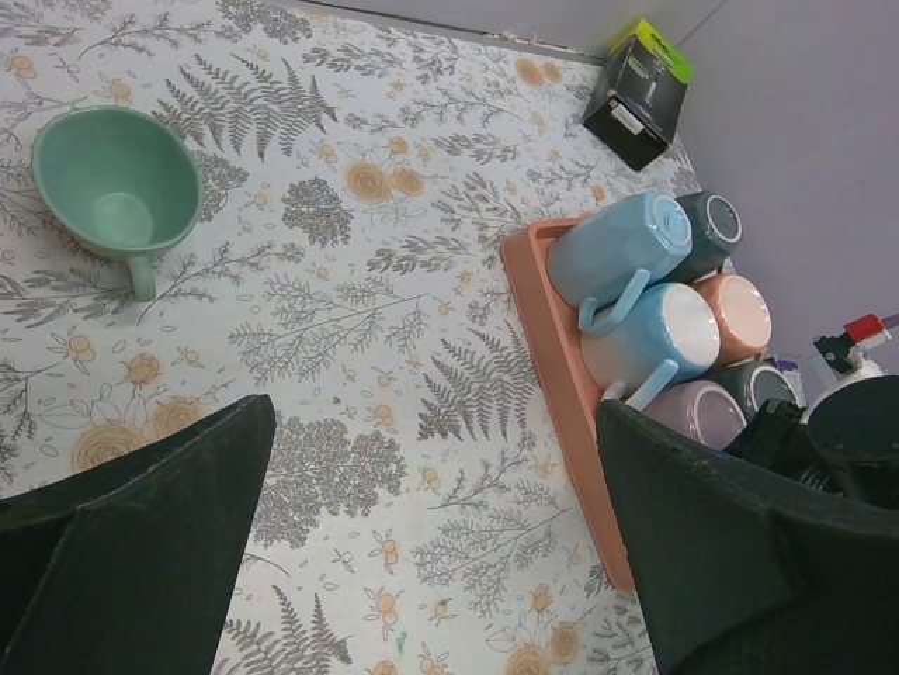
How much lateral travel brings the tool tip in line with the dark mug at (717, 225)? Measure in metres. right by 0.248 metres
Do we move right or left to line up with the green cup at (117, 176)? left
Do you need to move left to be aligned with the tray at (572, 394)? no
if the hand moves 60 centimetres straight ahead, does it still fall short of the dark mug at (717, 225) no
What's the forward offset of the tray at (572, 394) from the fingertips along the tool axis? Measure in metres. 0.187 metres
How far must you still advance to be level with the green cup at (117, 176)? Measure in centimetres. 23.0 centimetres
